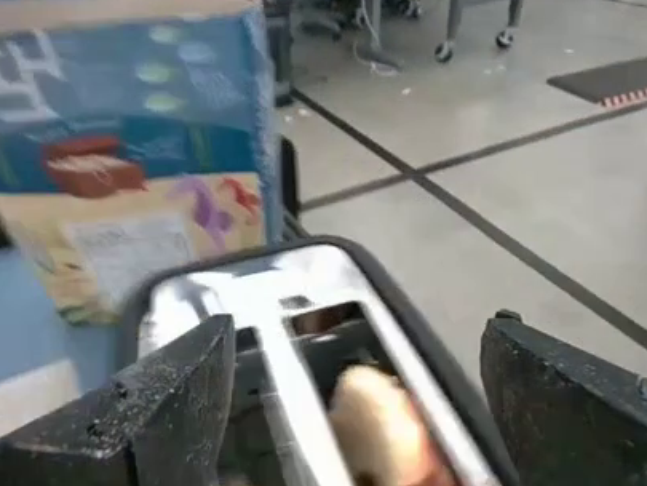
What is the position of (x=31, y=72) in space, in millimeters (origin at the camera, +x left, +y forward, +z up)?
(177, 305, 103)

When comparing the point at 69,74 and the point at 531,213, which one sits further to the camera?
the point at 531,213

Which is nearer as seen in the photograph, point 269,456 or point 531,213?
point 269,456

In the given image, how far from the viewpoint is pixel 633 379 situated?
7.5 cm

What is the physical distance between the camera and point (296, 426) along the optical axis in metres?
0.173

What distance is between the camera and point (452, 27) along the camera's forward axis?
3272 mm

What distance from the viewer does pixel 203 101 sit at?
0.329 metres

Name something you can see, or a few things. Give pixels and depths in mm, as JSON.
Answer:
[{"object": "bread", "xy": [381, 419], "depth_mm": 159}]

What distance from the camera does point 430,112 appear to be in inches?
106.63

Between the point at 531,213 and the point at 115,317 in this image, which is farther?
the point at 531,213

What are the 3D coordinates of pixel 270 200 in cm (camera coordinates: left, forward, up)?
(4.0, 39.1, 3.2)

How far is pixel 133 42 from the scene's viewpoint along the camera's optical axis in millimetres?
301

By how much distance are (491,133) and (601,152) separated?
0.479m

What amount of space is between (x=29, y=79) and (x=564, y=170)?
7.365ft

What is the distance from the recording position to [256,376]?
191 mm

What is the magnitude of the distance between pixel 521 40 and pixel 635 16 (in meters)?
1.052

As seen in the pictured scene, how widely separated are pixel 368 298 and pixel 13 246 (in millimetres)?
486

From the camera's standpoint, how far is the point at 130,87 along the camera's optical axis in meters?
0.318
